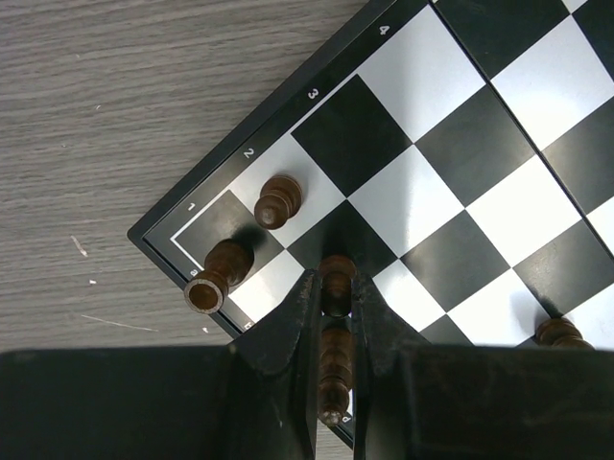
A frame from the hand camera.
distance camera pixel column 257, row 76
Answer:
16.1cm
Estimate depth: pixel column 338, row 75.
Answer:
14.2cm
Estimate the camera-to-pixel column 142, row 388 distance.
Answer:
3.3cm
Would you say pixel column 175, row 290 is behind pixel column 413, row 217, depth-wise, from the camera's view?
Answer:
yes
